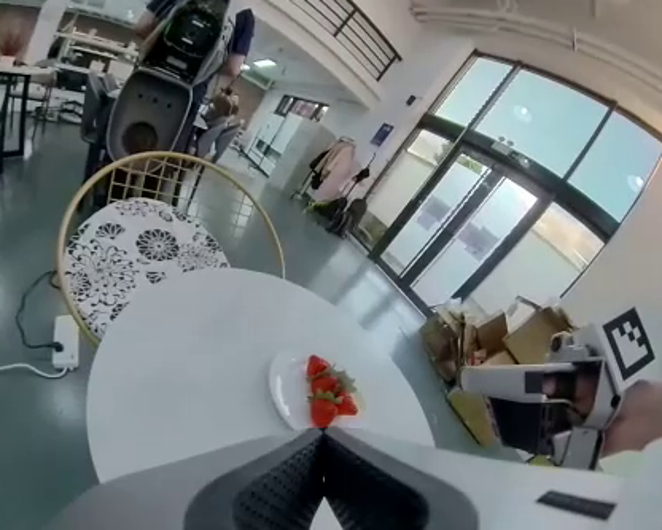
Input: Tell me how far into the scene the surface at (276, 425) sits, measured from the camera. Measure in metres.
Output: It's roughly 0.209 metres from the lens.
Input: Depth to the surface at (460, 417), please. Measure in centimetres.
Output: 186.6 centimetres or so.
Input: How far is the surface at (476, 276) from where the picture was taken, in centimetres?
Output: That's 322.1 centimetres.
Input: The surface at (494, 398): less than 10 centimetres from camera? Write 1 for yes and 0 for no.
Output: 0
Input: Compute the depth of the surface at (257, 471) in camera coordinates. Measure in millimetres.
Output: 56 millimetres.
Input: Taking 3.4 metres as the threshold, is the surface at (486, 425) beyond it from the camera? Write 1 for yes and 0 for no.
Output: 0
